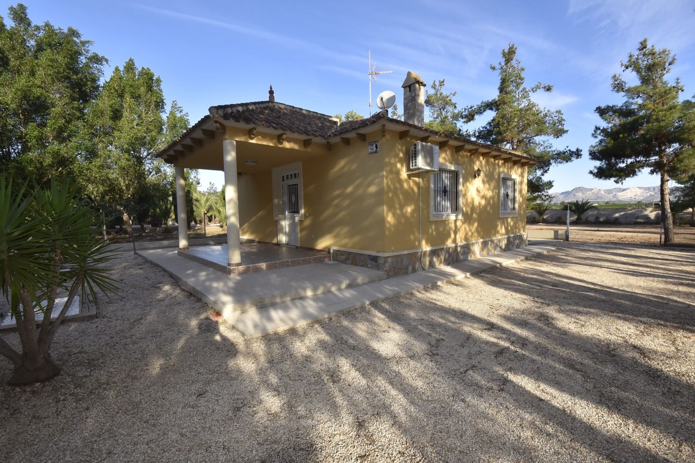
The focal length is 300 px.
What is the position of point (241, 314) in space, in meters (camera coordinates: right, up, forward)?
(-1.55, -1.23, 4.37)

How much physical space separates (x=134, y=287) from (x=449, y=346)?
610cm

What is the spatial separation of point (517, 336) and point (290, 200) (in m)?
7.29

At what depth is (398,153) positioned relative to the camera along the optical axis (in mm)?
6699

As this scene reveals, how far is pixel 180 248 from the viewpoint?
9359 mm

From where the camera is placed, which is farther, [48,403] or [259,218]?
[259,218]

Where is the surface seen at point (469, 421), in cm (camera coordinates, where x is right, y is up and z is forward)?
(92, -143, 223)

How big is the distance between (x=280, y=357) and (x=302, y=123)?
611cm

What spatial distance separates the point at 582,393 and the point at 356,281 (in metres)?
3.89

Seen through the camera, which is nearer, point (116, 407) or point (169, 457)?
point (169, 457)

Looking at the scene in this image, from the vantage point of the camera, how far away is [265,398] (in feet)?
8.38

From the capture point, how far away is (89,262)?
285 cm

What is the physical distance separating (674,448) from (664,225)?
14.8 metres

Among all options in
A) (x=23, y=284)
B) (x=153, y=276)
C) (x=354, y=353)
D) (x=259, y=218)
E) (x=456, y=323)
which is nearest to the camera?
(x=23, y=284)

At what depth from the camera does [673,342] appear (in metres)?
3.54

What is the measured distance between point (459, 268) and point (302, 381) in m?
5.87

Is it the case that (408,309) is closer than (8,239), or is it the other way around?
(8,239)

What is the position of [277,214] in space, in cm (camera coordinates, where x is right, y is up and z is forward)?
(-237, 58, 999)

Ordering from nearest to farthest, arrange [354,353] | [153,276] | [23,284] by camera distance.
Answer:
1. [23,284]
2. [354,353]
3. [153,276]

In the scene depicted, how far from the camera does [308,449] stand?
6.52ft

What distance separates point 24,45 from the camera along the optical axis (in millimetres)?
15289

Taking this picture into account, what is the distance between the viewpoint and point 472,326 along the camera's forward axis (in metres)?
4.12

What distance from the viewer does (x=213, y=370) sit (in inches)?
118
